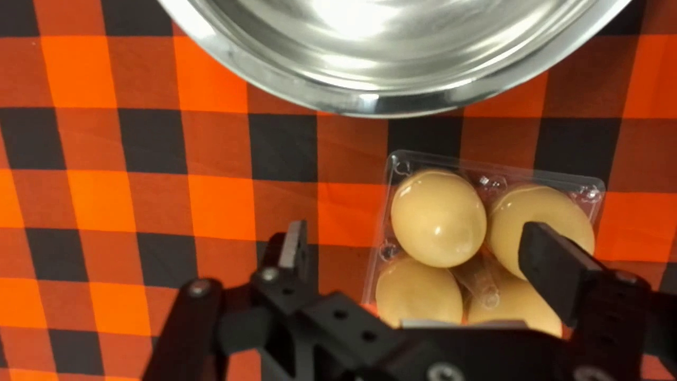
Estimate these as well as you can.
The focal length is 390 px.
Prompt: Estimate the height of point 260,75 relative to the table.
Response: 7.5 cm

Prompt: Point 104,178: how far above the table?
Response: 0.0 cm

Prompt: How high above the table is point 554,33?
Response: 7.1 cm

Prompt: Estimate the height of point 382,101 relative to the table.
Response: 7.8 cm

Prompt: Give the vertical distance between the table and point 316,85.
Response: 7.8 cm

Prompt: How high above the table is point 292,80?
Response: 7.7 cm

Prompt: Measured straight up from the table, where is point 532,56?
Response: 7.5 cm

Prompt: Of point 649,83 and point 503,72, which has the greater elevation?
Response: point 503,72

